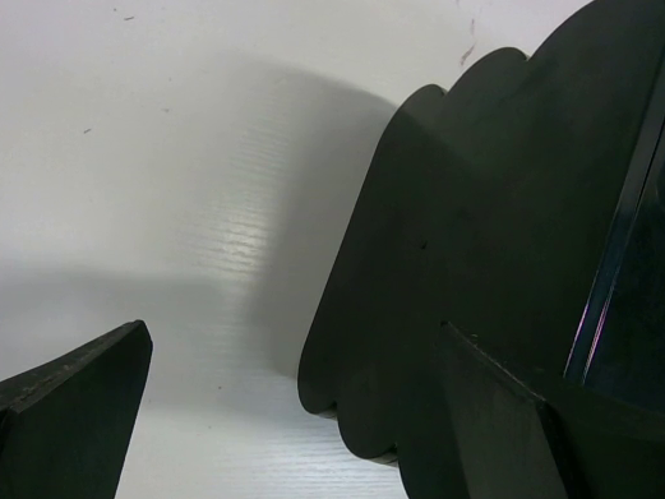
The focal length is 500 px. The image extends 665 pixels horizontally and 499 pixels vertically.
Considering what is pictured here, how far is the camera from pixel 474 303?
0.186 m

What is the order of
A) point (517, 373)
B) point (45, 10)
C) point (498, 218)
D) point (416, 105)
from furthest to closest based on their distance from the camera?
point (416, 105) → point (45, 10) → point (498, 218) → point (517, 373)

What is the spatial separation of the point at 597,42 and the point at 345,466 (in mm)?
259

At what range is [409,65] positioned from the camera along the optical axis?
323 millimetres

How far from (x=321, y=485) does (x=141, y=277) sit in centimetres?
16.7

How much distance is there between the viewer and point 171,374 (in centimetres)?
26.7

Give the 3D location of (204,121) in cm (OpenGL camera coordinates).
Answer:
(-7.0, 7.0, -27.4)

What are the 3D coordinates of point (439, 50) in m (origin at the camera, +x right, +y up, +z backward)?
(0.069, 0.129, -0.332)

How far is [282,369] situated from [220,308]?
53mm

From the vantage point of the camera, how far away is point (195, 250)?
0.273 m

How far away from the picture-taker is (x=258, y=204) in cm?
28.6

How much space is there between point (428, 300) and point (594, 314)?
0.245 feet

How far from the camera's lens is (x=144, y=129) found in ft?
0.859

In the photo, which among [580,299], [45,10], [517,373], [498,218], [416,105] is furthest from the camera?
[416,105]

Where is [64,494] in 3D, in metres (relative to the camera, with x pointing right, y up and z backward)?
(-0.053, -0.048, -0.094)

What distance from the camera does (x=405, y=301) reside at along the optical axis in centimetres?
22.5

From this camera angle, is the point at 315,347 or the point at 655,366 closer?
the point at 655,366

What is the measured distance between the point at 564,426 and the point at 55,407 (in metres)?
0.090

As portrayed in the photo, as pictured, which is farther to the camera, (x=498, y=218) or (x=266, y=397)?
(x=266, y=397)

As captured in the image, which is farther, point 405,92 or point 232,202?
point 405,92

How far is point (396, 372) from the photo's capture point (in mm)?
211

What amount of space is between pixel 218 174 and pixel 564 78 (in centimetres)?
17.4

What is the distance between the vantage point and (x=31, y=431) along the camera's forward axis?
0.270 feet
